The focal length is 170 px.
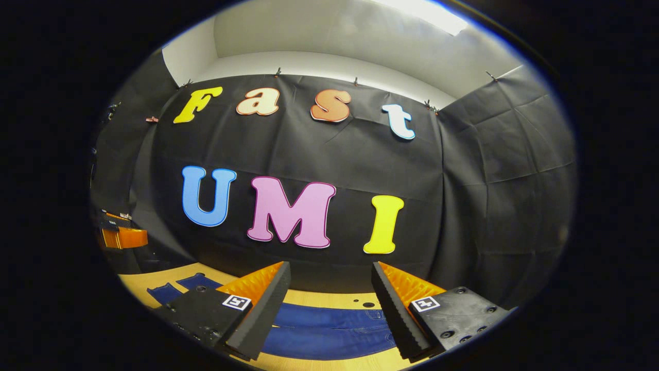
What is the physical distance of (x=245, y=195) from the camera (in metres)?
0.61

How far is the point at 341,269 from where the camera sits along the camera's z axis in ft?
2.09

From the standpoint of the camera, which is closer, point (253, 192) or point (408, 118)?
point (253, 192)

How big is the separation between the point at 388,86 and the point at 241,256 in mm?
2171

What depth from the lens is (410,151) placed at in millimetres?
748

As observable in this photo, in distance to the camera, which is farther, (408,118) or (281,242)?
(408,118)

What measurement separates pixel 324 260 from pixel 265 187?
0.42 metres

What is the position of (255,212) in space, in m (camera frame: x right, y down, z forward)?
(-0.299, 0.104, 0.605)

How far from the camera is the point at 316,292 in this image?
2.118ft

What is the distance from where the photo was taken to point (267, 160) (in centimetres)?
64.8

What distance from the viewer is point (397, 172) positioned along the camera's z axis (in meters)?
0.71

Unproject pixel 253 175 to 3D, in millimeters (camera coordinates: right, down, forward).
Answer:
(-323, -64, 630)

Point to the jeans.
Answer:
(329, 330)

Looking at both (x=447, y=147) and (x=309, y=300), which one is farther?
(x=447, y=147)

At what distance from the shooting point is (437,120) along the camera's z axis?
2.845 ft

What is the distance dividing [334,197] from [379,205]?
0.625 ft

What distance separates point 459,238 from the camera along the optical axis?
24.96 inches

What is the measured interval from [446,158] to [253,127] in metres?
1.05
